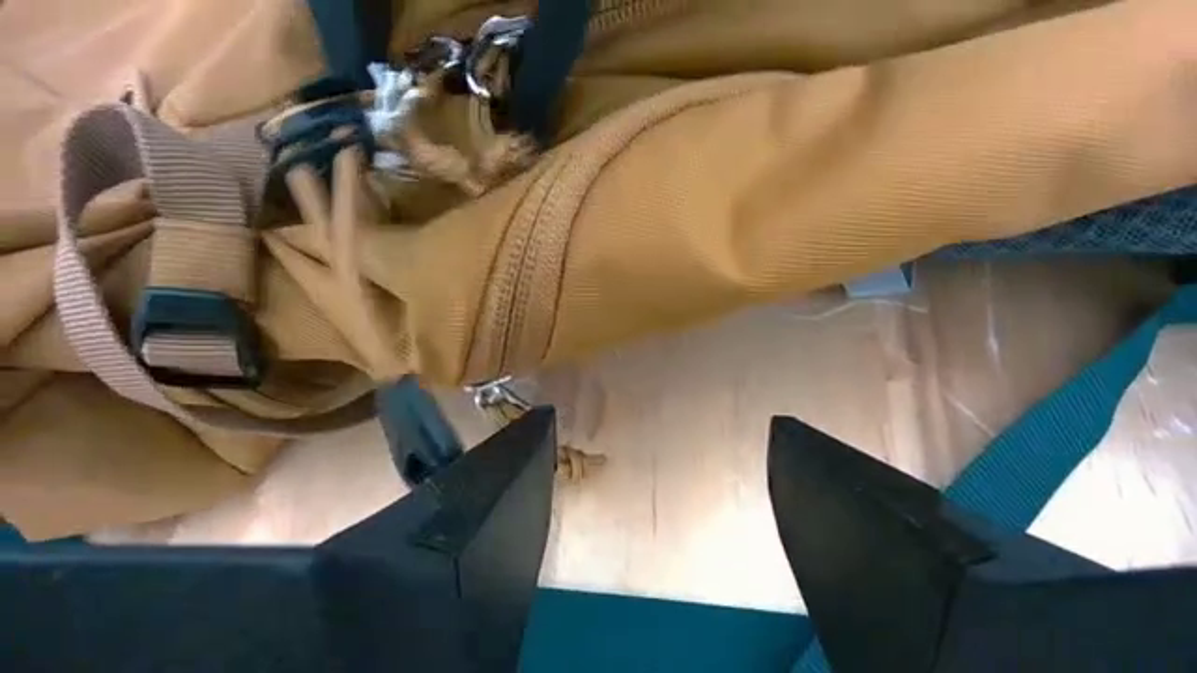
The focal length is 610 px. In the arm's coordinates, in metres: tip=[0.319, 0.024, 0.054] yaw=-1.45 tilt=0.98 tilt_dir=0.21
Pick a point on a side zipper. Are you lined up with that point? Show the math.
Side zipper: pixel (515, 281)
Where the gripper would land if it went straight down: (676, 556)
Offset right in the picture ≈ -0.024 m
Offset up in the picture ≈ 0.026 m
Picture right, in the arm's axes = (cos(yaw), sin(yaw)) = (cos(-1.45), sin(-1.45)) = (0.121, -0.993)
Picture up, in the arm's axes = (-sin(yaw), cos(yaw)) = (0.993, 0.121)
Move = offset right × picture right + offset up × picture up = -0.024 × (0.121, -0.993) + 0.026 × (0.993, 0.121) = (0.023, 0.027) m
New position = tip + move = (0.319, 0.024) + (0.023, 0.027) = (0.342, 0.051) m
Distance to move = √(0.023² + 0.027²) = 0.035 m
Lined up (within 0.02 m)? 0.035 ≥ 0.02, so no
